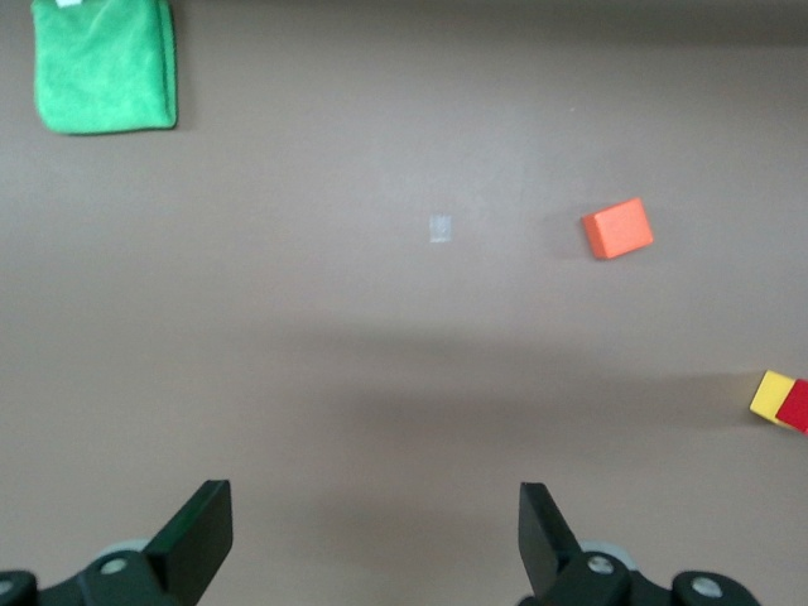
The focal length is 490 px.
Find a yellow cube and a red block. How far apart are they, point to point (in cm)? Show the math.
Yellow cube: pixel (775, 385), depth: about 54.3 cm
Red block: pixel (789, 413), depth: about 51.2 cm
Gap in the image plane: about 2.6 cm
Depth gap = 54.3 - 51.2 = 3.1 cm
Distance = sqrt(gap in the image plane^2 + depth gap^2) = sqrt(2.6^2 + 3.1^2) = 4.0 cm
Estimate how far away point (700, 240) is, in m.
0.55
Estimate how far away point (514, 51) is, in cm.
53.9
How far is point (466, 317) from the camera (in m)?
0.58
